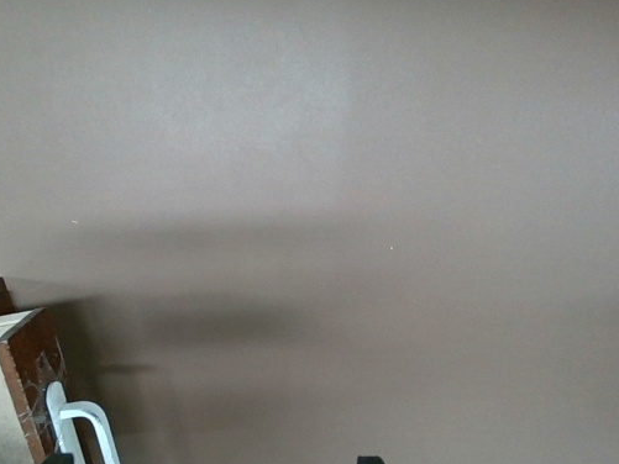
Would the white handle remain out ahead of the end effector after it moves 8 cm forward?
yes
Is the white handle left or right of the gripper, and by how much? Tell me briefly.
Taken left-right from the claw, the white handle is located 13.1 cm left.
